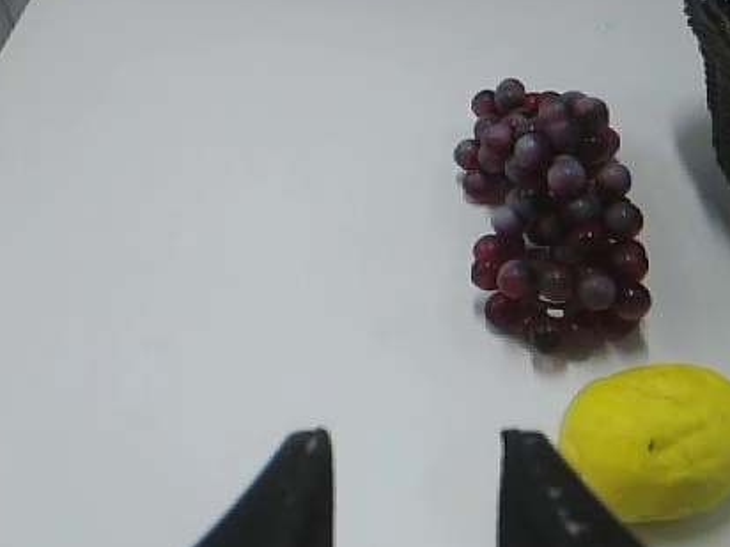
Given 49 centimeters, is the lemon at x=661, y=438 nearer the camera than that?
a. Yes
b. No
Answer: a
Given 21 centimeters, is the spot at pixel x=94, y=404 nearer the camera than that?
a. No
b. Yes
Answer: a
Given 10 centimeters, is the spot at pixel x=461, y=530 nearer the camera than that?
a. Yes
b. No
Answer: b
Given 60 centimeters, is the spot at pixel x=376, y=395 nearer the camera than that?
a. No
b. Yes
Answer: b
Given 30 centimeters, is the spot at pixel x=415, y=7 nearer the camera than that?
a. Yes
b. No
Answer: b
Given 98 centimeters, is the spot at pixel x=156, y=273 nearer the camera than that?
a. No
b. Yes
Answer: b
